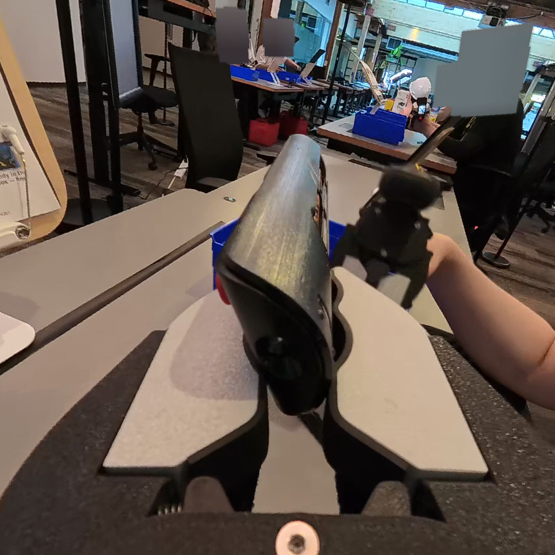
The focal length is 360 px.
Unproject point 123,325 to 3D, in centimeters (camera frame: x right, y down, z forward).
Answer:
(-19.0, 6.2, 46.0)

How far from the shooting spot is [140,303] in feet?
1.654

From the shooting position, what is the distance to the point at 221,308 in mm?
104

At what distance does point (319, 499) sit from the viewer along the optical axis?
0.313 meters

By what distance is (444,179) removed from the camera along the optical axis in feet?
5.554

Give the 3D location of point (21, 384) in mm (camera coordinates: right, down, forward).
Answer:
(-247, 106, 362)

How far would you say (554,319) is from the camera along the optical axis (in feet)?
7.427

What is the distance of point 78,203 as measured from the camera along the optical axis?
2159 millimetres

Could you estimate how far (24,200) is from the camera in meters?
0.352

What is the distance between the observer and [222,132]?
154.9 cm

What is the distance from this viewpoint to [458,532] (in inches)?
1.89

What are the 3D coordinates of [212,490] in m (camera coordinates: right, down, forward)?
(-0.010, 0.035, 0.058)
